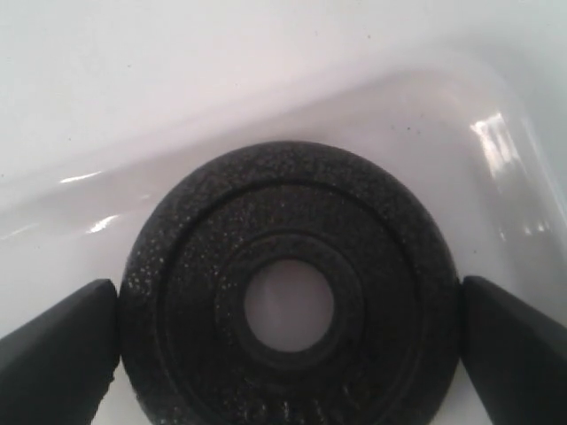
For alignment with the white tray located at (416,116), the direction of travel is right.
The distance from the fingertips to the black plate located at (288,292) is 0.4 inches.
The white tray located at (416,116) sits 5.5 inches from the camera.
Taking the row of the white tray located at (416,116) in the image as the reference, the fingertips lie below it.
